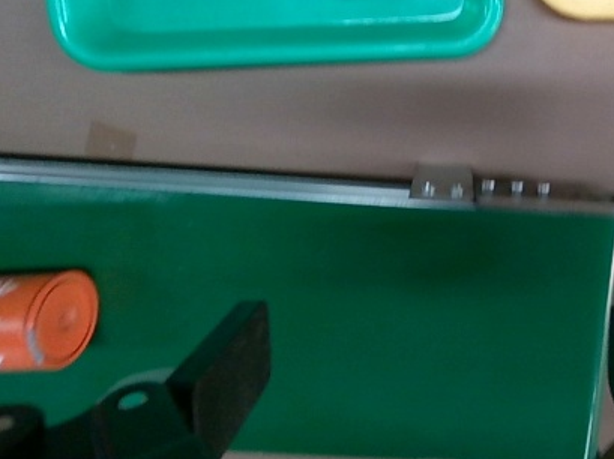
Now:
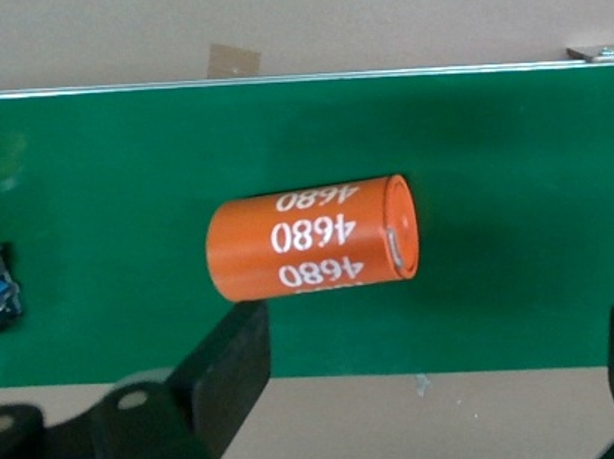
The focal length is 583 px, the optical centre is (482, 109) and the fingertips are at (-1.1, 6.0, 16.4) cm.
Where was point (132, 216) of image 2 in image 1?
out of view
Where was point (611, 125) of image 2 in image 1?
[422, 257]
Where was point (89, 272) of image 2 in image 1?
out of view
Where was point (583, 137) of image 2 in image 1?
[397, 265]
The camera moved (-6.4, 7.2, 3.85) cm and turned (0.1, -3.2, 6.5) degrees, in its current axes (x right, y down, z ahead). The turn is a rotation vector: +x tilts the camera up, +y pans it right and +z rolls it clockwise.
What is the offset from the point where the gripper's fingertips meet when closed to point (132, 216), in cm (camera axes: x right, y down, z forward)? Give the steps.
In image 1: out of view, so can't triangulate
Depth ≈ 27.3 cm
Right of the camera ≈ -16.6 cm
Down from the camera ≈ 5.1 cm
Offset = (right, down, depth) − fingertips = (-16.6, 5.1, 27.3) − (-1.1, 6.0, 16.4) = (-15.5, -0.9, 10.9) cm
Would the fingertips close on that exact spot? no
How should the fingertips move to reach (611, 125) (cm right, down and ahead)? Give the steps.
In image 1: (422, 257)
Lens distortion: small
Corrected for the turn = (422, 257) rotated by (-0.1, 3.2, -6.5) degrees = (472, 262)
Disparity in x = 472 − 611 = -139 px
Pixels from centre = 472 − 482 = -10 px
Depth = (focal length × move right − pixels from centre × move ahead) ÷ disparity = (583 × (-6.4) − (-10) × 3.85) ÷ (-139) = (-3731.2 − (-38.5)) ÷ (-139) = -3692.7 ÷ (-139) = 26.6 cm
Right of the camera = (x − centre x) × depth ÷ focal length = (611 − 482) × 26.6 ÷ 583 = 5.9 cm
Down from the camera = (y − centre y) × depth ÷ focal length = (125 − 109) × 26.6 ÷ 583 = 0.7 cm
Offset = (right, down, depth) − fingertips = (5.9, 0.7, 26.6) − (-1.1, 6.0, 16.4) = (7.0, -5.3, 10.2) cm
Would the fingertips close on that exact spot? no
